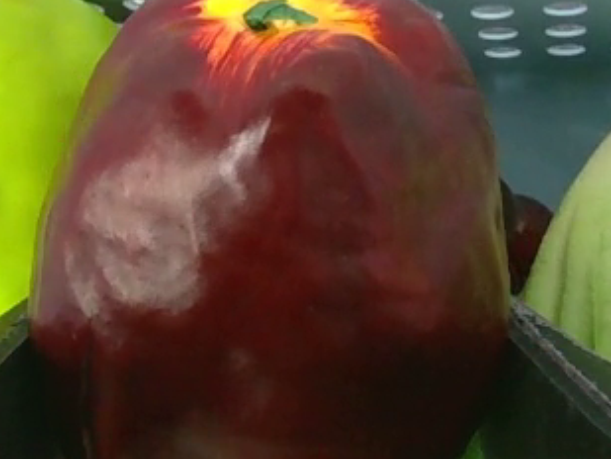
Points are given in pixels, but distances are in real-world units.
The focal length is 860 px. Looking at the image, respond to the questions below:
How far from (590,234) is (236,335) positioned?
0.076 m

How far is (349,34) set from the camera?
0.338 feet

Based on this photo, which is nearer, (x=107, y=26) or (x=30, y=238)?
(x=30, y=238)

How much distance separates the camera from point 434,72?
109mm

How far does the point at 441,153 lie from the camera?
0.347ft

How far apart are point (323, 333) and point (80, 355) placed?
31 millimetres

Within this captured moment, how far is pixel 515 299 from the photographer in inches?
5.22

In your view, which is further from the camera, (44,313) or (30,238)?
(30,238)

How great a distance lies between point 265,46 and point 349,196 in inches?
0.82

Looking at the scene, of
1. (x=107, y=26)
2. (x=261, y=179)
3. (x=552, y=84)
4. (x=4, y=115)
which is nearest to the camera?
(x=261, y=179)

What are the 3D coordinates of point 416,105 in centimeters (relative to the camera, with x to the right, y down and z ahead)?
(1.3, -1.5, 10.4)

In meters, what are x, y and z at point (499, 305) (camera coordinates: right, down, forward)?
(0.026, 0.010, 0.117)

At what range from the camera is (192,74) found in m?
0.102

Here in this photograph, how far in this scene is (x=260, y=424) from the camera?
10.4 cm

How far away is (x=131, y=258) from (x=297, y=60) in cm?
3.0

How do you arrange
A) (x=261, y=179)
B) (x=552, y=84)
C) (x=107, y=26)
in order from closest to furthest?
(x=261, y=179), (x=107, y=26), (x=552, y=84)

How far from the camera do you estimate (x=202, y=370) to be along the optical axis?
0.102 metres

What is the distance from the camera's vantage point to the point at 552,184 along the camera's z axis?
0.224m

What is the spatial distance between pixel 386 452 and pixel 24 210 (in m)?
0.074

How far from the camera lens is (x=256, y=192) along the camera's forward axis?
0.314 ft

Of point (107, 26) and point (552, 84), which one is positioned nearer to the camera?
point (107, 26)

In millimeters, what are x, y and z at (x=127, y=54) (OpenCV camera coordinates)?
(-23, -23, 110)
